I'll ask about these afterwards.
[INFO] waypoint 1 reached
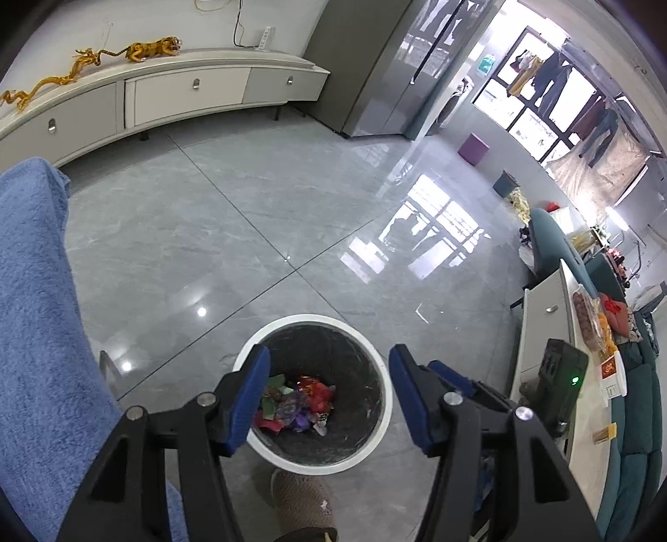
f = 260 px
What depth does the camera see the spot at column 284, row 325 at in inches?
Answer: about 15.2 inches
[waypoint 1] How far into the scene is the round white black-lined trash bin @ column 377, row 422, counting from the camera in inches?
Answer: about 13.8 inches
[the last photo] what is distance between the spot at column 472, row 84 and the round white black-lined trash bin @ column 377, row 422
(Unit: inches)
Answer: about 149.4 inches
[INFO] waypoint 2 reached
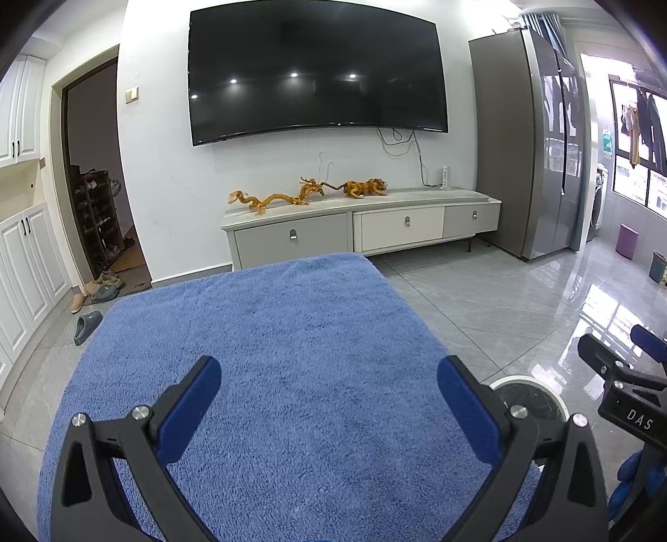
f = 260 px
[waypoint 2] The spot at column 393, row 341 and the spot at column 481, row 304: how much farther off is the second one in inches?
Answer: about 32.5 inches
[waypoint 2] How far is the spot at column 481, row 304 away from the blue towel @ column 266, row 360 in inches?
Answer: about 46.6 inches
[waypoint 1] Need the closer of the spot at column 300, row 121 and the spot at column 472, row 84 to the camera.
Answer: the spot at column 300, row 121
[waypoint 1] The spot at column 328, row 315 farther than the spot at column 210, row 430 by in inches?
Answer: about 26.9 inches
